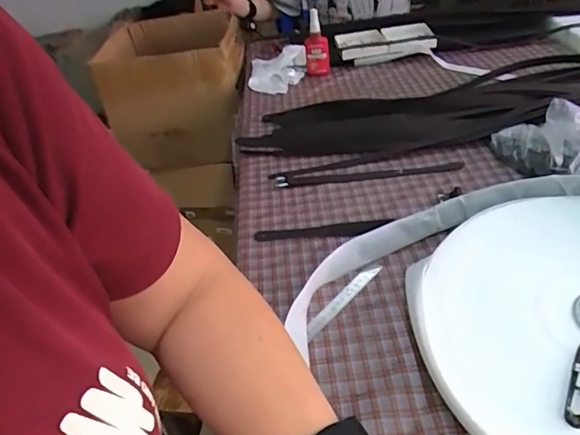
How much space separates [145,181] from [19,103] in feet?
0.33

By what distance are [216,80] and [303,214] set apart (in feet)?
1.97

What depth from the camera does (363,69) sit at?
46.68 inches

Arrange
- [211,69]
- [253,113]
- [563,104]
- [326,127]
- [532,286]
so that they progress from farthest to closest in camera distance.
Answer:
[211,69], [253,113], [326,127], [563,104], [532,286]

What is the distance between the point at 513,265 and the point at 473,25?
985 mm

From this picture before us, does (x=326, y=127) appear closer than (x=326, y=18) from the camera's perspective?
Yes

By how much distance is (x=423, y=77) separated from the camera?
45.26 inches

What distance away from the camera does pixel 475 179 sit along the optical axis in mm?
804

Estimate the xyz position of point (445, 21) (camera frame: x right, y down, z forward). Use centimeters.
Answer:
(44.2, -55.7, 134.6)

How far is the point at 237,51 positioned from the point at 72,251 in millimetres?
1289

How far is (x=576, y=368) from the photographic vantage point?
1.532ft

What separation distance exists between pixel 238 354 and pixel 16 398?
0.14 meters

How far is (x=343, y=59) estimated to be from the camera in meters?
1.25

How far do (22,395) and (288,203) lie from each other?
65.0 centimetres

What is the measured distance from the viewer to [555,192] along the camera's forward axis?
66.2cm

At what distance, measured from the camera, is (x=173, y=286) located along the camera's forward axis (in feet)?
0.95

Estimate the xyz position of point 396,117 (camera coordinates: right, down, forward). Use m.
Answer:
(0.207, -0.193, 0.916)

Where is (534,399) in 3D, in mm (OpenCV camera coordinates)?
(229, 171, 444)

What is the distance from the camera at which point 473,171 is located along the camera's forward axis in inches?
32.25

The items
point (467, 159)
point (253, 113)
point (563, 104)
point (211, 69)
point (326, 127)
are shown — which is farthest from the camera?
point (211, 69)

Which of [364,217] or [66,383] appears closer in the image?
[66,383]

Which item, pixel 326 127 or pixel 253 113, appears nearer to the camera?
pixel 326 127

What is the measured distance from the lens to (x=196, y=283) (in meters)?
0.29
